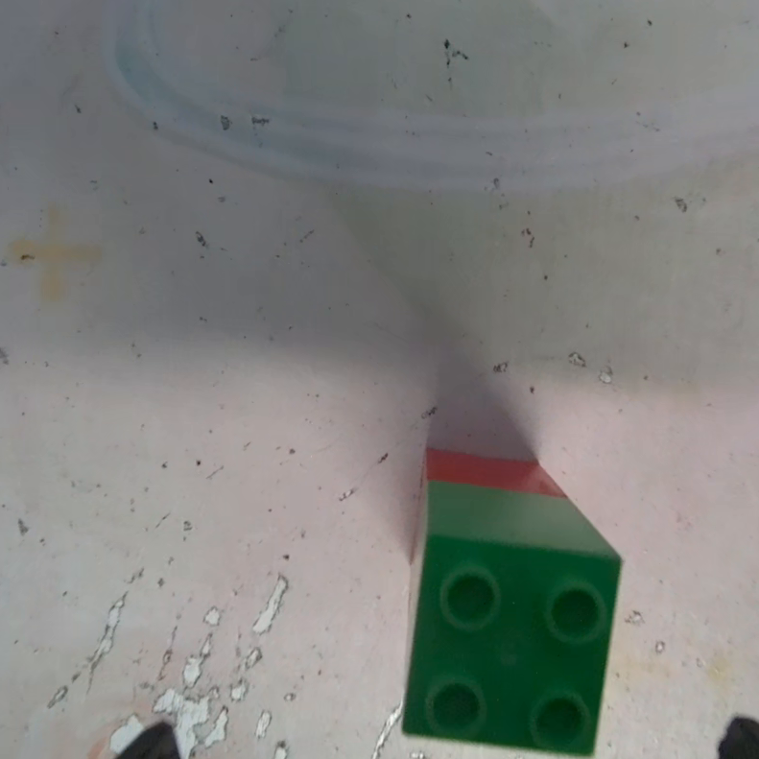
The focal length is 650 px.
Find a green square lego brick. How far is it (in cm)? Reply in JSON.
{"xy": [517, 570], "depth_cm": 10.0}
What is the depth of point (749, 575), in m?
0.182
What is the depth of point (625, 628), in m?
0.182
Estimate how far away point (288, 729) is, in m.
0.182
